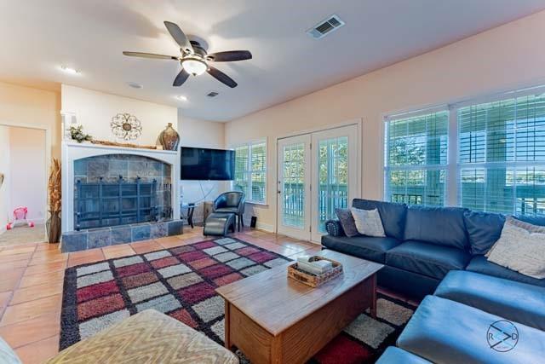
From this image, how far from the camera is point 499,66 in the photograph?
241cm

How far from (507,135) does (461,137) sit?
39 cm

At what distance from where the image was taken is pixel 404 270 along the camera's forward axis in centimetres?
222

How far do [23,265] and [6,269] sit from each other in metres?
0.15

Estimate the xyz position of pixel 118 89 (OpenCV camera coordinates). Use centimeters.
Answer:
(-269, -161, 411)

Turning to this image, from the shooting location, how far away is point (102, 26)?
2.37m

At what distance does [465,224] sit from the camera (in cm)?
235

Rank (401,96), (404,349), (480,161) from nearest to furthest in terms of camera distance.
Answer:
(404,349) → (480,161) → (401,96)

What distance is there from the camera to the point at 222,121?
250 inches

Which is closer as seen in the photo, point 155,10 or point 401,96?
point 155,10

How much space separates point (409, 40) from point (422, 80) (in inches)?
22.2

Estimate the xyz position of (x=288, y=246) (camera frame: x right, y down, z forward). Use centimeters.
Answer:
(27, 109, 395)

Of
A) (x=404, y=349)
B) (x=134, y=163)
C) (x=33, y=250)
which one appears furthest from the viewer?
(x=134, y=163)

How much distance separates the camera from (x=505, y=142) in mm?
2443

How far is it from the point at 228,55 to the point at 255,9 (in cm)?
50

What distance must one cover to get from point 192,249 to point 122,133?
2660mm

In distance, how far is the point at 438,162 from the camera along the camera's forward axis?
2.88m

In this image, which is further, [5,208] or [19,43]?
[5,208]

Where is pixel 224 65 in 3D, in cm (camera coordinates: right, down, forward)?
(-65, -158, 318)

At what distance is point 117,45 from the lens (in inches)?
108

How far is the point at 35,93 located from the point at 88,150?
146 centimetres

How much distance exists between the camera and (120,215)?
4.40 meters

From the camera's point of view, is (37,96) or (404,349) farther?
(37,96)
